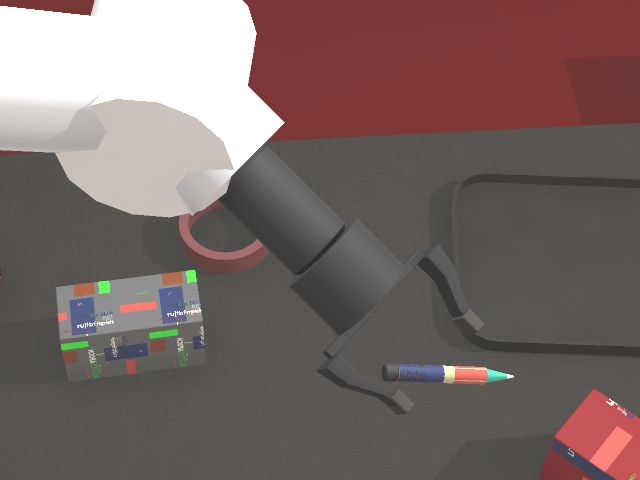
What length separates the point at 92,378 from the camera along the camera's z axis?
4.201 ft

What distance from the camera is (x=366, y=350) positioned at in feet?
4.30

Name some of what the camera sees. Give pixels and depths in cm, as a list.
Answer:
- marker (440,374): 87.7 cm

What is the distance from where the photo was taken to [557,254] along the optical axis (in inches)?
54.61

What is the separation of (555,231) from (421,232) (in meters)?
0.14

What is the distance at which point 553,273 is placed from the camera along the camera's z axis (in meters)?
1.37

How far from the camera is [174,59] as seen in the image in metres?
0.81

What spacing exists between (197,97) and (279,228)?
10.2 centimetres

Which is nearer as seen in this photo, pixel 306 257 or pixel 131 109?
pixel 131 109

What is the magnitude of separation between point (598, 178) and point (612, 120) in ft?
3.22

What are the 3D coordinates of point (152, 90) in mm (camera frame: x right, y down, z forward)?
(-97, -87, 791)

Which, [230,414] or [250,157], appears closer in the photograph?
[250,157]

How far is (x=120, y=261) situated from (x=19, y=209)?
127mm

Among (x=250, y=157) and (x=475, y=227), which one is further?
(x=475, y=227)

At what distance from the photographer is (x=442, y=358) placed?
1.31m

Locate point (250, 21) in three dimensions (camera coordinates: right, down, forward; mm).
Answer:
(-45, -142, 885)

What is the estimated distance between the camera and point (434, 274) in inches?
35.20

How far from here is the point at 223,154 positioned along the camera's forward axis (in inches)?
32.17
